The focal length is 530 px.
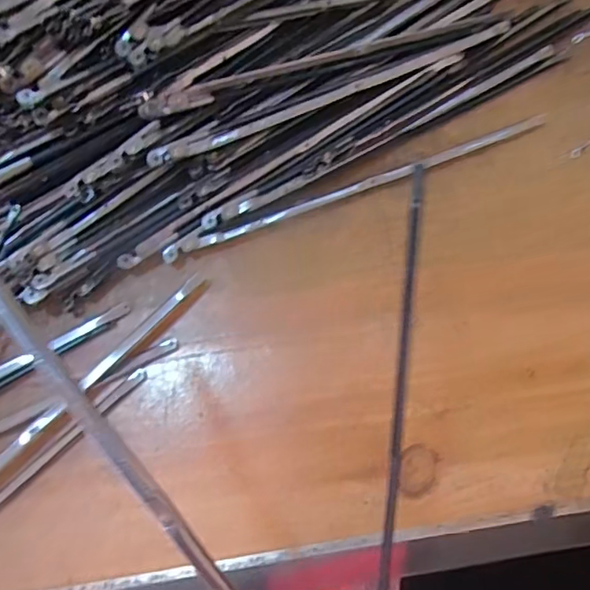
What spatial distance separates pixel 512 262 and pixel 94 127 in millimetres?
193

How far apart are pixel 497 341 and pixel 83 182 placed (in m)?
0.186

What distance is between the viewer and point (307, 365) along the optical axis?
0.230 metres

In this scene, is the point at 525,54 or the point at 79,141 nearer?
the point at 79,141

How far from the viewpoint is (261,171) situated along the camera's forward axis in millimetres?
242

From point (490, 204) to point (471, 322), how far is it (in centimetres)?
5.7

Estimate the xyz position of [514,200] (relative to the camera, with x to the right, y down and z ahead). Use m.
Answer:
(0.101, -0.044, 0.247)

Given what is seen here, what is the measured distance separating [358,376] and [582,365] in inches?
3.76

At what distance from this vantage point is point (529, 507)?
21.1 cm

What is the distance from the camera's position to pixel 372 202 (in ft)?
0.810

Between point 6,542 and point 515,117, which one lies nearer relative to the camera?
point 6,542

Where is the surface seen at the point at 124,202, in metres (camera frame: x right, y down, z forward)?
(-0.074, -0.040, 0.233)

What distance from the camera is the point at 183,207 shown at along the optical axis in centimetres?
23.4

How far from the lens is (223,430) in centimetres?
22.5

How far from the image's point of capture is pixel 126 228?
0.763 feet

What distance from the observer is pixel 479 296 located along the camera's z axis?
233 millimetres

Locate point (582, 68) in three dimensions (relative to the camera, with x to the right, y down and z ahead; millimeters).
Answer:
(145, -114, 268)

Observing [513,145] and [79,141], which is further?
[513,145]

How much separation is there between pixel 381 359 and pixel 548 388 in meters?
0.071

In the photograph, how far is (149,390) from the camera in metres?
0.225

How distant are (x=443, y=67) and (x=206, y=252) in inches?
5.72
